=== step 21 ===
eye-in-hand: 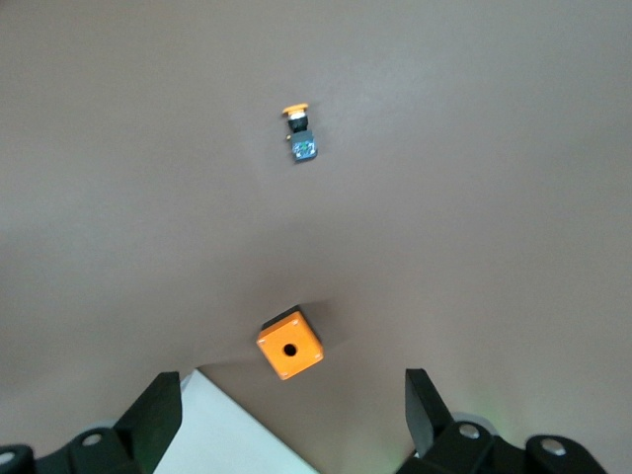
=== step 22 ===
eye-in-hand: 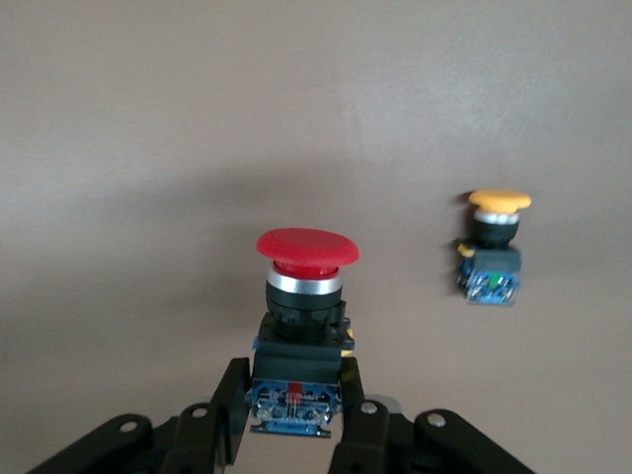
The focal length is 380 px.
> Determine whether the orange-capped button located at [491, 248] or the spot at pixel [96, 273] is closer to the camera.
orange-capped button located at [491, 248]
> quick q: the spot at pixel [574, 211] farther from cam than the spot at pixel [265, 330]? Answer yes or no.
yes
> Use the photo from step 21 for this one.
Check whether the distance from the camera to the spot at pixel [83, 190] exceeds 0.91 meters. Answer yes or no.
no
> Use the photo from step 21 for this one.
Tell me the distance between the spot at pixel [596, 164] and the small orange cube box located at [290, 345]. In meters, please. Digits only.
0.552
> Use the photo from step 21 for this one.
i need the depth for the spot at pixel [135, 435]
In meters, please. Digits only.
0.118
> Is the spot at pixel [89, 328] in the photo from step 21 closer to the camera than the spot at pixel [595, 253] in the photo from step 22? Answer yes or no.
no
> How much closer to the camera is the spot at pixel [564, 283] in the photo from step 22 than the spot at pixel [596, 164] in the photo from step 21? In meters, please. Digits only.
0.302
